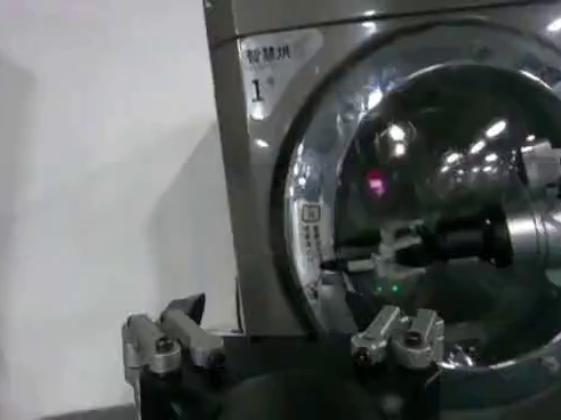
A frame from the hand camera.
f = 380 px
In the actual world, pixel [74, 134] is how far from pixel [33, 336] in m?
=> 0.613
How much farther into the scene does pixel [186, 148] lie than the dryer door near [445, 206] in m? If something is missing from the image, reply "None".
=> 0.545
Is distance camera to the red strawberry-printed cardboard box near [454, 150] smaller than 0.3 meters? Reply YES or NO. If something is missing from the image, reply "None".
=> None
